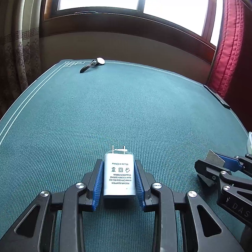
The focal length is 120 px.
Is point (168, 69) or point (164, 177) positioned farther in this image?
point (168, 69)

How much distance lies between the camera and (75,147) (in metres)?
0.13

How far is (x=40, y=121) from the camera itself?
15.2 centimetres

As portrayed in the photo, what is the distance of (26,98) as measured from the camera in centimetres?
18.4

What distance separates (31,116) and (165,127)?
0.22 metres

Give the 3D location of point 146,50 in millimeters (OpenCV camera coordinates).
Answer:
(116, -397, 537)

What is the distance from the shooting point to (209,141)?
19.1 centimetres

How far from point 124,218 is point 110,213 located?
1.4cm

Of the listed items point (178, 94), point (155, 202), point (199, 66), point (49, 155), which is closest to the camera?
point (155, 202)

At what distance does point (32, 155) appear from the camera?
0.367ft

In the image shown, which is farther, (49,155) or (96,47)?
(96,47)

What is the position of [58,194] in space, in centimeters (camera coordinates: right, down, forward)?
(-4.8, 4.9, 6.5)

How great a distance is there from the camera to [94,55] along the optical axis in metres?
0.53

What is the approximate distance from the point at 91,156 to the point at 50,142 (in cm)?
5.8

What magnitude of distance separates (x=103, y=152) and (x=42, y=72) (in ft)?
2.35

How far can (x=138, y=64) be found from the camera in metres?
0.43

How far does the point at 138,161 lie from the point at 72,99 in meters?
0.17

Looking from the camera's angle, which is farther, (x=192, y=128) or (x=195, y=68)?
(x=195, y=68)

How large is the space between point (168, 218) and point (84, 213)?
79 millimetres

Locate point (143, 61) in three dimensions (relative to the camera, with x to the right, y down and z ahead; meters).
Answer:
(0.098, -0.346, 0.575)

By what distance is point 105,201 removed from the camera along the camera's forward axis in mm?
98

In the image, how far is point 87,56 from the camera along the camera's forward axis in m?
0.53

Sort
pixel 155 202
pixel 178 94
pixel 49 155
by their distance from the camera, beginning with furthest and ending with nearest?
pixel 178 94
pixel 49 155
pixel 155 202
